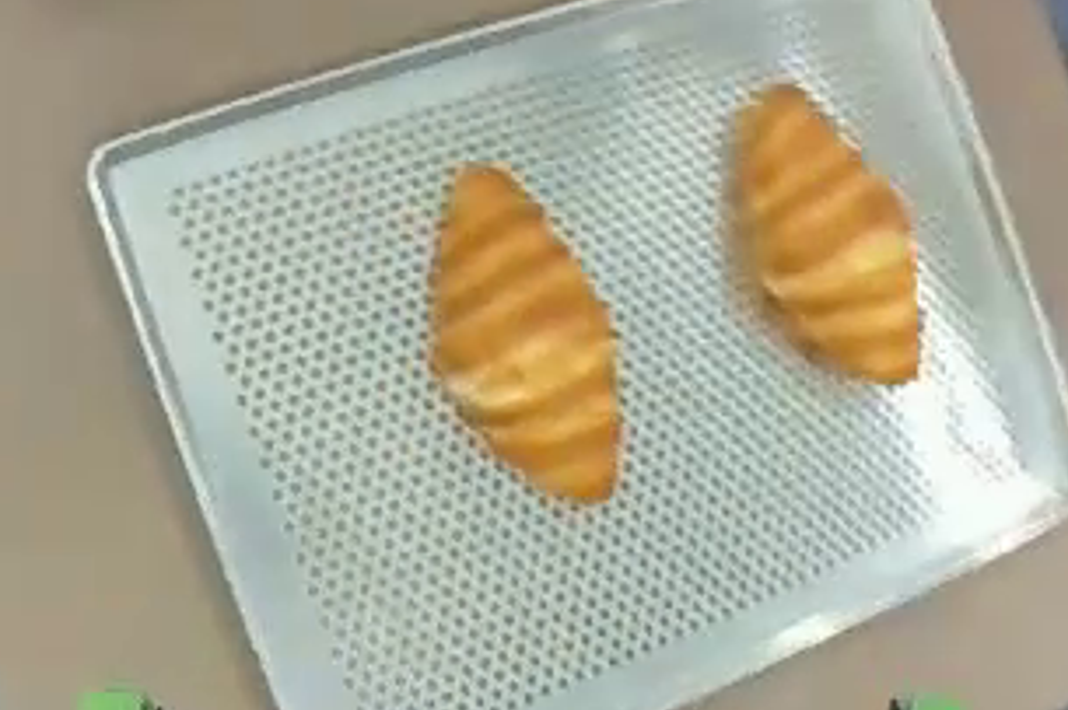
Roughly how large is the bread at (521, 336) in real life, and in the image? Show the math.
Physical span ≈ 12.8 cm
Edges: (510, 177), (533, 484)
Span in pixels = √((533 - 510)² + (484 - 177)²) = 308 px
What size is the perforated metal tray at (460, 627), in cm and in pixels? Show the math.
Physical span ≈ 31.3 cm
Edges: (485, 29), (721, 688)
Span in pixels = √((721 - 485)² + (688 - 29)²) = 700 px
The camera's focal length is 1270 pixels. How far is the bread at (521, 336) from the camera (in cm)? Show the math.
Distance = focal length × physical span / span in pixels = 1270 × 12.8 / 308 = 52.8 cm
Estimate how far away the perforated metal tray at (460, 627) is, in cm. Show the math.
Distance = focal length × physical span / span in pixels = 1270 × 31.3 / 700 = 56.8 cm
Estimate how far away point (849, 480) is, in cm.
58.0
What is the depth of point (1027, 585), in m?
0.602
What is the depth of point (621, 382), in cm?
55.7
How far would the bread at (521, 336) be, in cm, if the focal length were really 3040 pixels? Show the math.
Distance = focal length × physical span / span in pixels = 3040 × 12.8 / 308 = 126.3 cm
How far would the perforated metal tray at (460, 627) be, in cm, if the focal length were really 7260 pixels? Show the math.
Distance = focal length × physical span / span in pixels = 7260 × 31.3 / 700 = 324.6 cm
